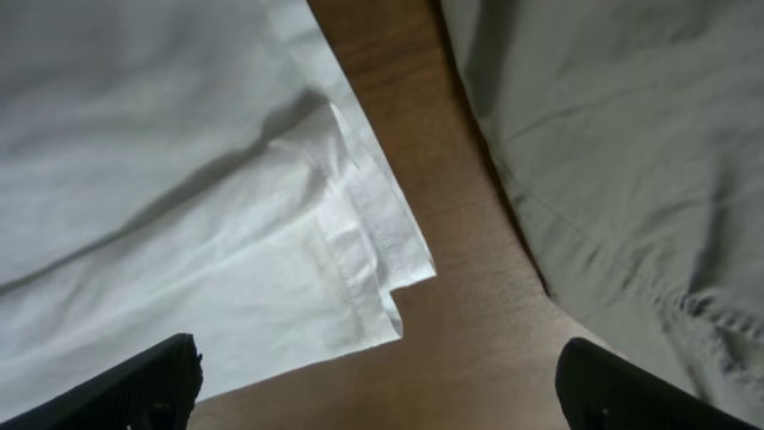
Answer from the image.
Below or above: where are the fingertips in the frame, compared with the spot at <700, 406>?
Above.
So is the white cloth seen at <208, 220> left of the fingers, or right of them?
Left.
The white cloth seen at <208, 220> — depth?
Approximately 22.0 centimetres.
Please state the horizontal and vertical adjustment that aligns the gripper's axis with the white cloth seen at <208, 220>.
Left: 9.8 centimetres, down: 2.4 centimetres.
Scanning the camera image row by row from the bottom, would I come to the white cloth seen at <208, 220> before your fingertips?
No.
